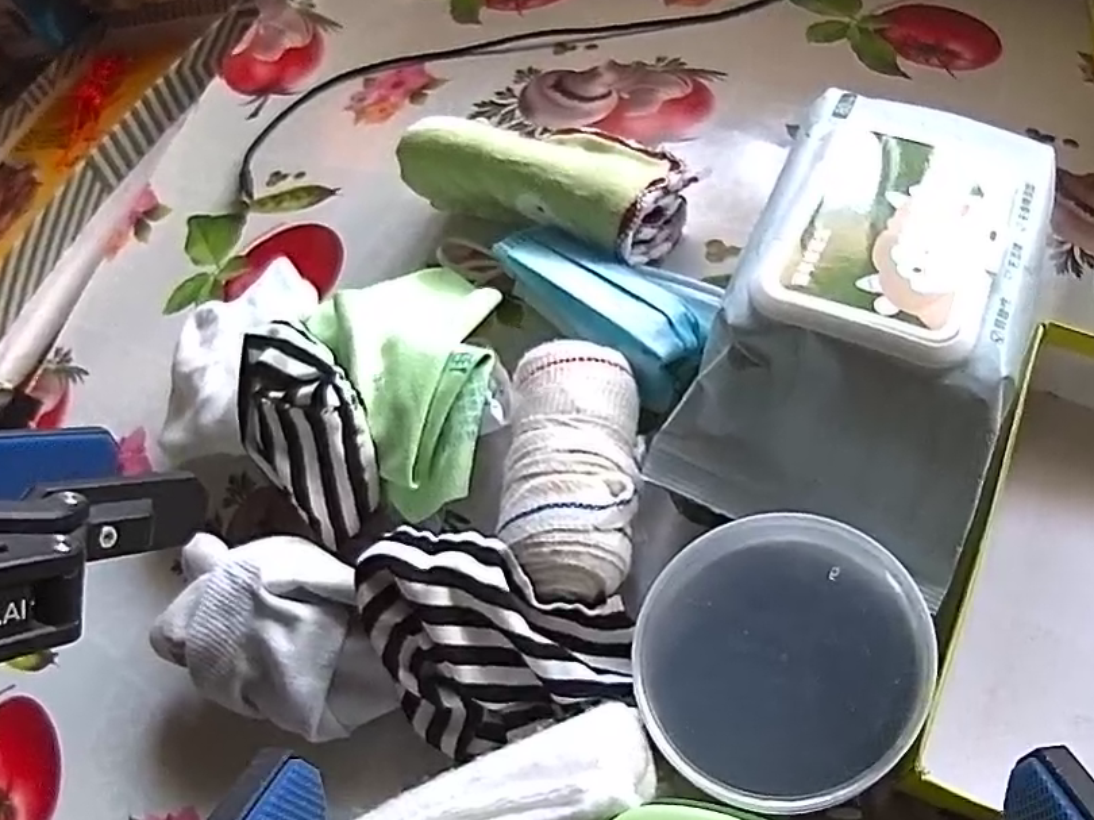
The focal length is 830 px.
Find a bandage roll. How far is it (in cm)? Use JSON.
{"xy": [573, 464], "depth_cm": 23.1}
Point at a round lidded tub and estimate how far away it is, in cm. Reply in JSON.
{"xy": [781, 661], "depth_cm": 18.8}
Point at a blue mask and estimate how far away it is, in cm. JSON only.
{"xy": [605, 303], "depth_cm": 26.6}
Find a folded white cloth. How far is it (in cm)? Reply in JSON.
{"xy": [499, 800], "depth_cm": 19.2}
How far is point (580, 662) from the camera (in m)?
0.23
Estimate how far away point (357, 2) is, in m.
0.42
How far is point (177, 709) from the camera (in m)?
0.26
